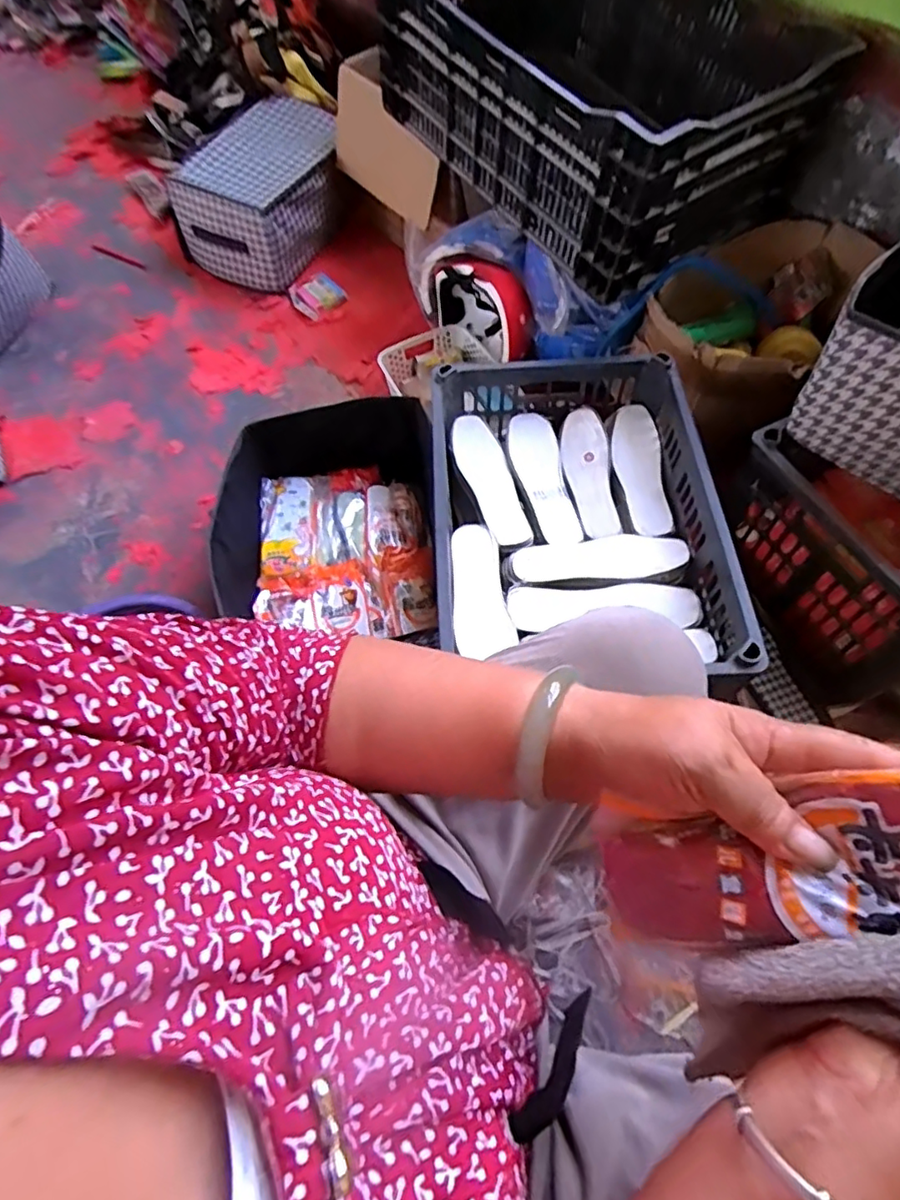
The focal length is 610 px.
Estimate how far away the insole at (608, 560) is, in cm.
79.6
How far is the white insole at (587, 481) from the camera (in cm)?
88.2
